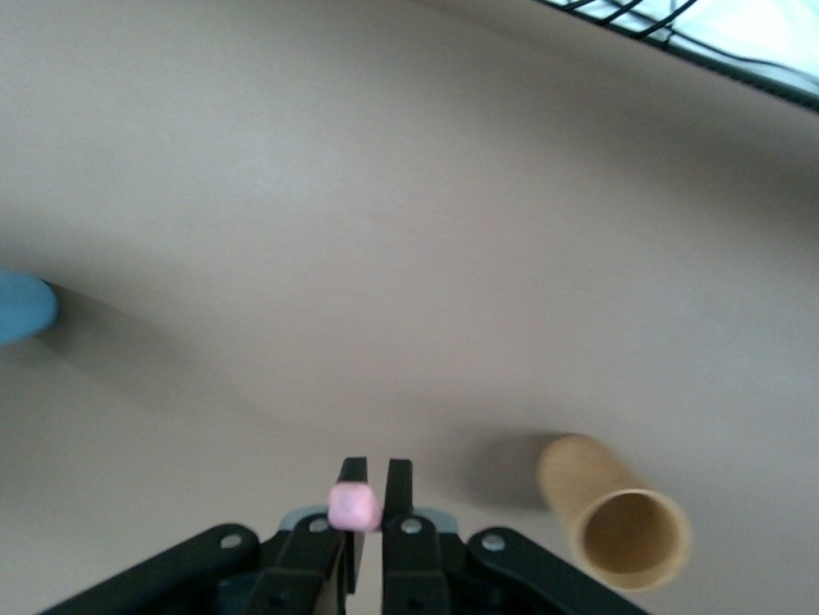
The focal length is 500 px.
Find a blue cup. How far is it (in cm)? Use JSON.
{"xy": [19, 309], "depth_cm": 42.7}
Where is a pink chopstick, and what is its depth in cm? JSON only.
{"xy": [355, 506], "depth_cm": 12.5}
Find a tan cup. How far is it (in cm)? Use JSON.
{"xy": [617, 527], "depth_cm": 43.4}
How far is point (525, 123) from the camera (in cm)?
45.9
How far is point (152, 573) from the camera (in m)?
0.099
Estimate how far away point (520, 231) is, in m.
0.466
